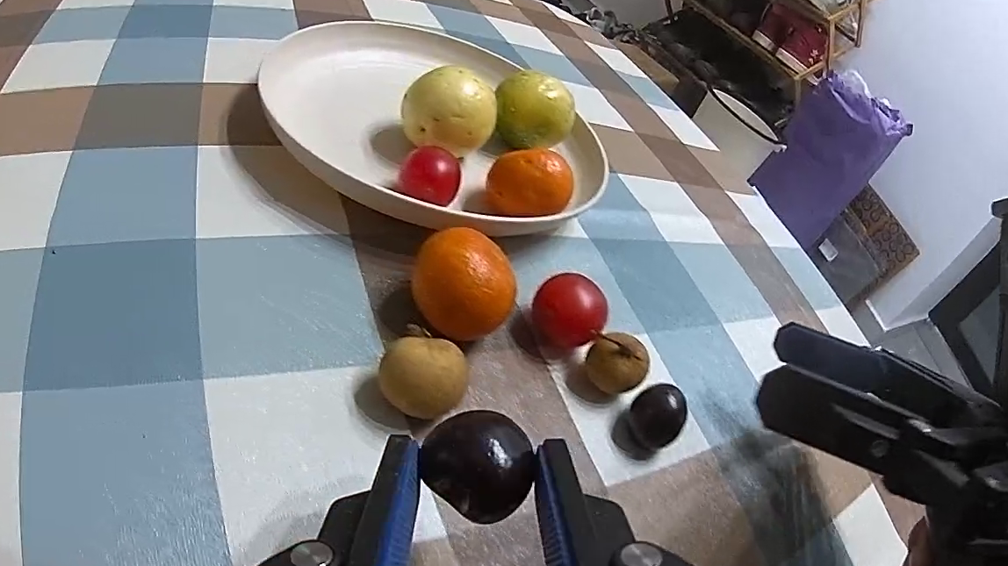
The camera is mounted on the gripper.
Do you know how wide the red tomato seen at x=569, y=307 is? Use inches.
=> 1.5in
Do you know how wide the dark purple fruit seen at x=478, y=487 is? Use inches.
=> 1.1in
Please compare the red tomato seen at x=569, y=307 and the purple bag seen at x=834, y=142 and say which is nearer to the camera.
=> The red tomato
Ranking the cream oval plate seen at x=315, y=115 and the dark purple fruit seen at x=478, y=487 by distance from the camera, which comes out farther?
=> The cream oval plate
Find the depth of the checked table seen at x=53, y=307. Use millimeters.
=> 171mm
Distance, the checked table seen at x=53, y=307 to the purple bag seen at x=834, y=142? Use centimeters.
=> 175.8cm
